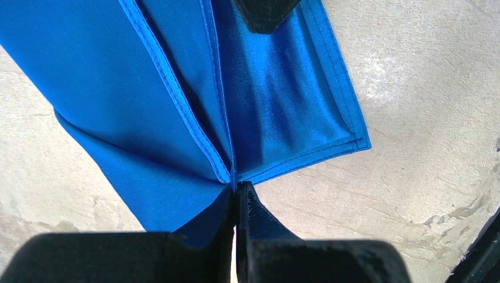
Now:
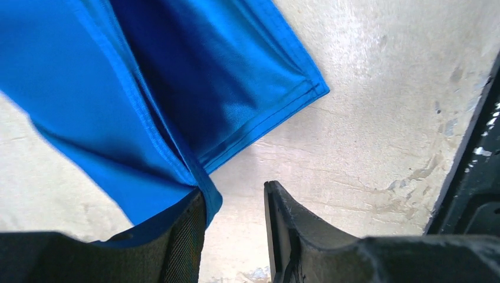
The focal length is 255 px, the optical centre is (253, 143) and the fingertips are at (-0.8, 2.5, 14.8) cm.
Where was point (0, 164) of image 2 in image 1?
[15, 140]
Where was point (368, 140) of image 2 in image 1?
[417, 169]
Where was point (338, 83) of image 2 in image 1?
[400, 105]
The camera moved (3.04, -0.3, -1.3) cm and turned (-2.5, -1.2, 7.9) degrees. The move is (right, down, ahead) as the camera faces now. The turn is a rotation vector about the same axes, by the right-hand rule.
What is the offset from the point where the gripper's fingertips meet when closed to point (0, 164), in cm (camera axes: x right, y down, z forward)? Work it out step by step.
Match in image 1: (15, 140)
Lens distortion: small
Without the rotation = (15, 140) rotated by (2.5, 1.2, -7.9) degrees = (26, 161)
Parallax in x = 26 − 0 = 26 px
Pixels from centre = 26 − 253 = -227 px
Depth = (focal length × move right − pixels from centre × move ahead) / parallax = (255 × 3.04 − (-227) × (-1.3)) / 26 = (775.2 − 295.1) / 26 = 480.1 / 26 = 18.5 cm
Right of the camera ≈ -18.7 cm
Down from the camera ≈ 1.5 cm
Offset = (right, down, depth) − fingertips = (-18.7, 1.5, 18.5) − (-0.8, 2.5, 14.8) = (-17.9, -1.0, 3.7) cm
Would closing now pinch that exact spot? no
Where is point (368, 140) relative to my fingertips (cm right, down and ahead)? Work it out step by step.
Match in image 1: (417, 169)
Lens distortion: small
Without the rotation = (417, 169) rotated by (2.5, 1.2, -7.9) degrees = (426, 135)
Parallax in x = 426 − 368 = 58 px
Pixels from centre = 426 − 253 = 173 px
Depth = (focal length × move right − pixels from centre × move ahead) / parallax = (255 × 3.04 − 173 × (-1.3)) / 58 = (775.2 − (-224.9)) / 58 = 1000.1 / 58 = 17.2 cm
Right of the camera = (x − centre x) × depth / focal length = (368 − 253) × 17.2 / 255 = 7.8 cm
Down from the camera = (y − centre y) × depth / focal length = (140 − 143) × 17.2 / 255 = -0.2 cm
Offset = (right, down, depth) − fingertips = (7.8, -0.2, 17.2) − (-0.8, 2.5, 14.8) = (8.6, -2.7, 2.4) cm
Would closing now pinch that exact spot? no
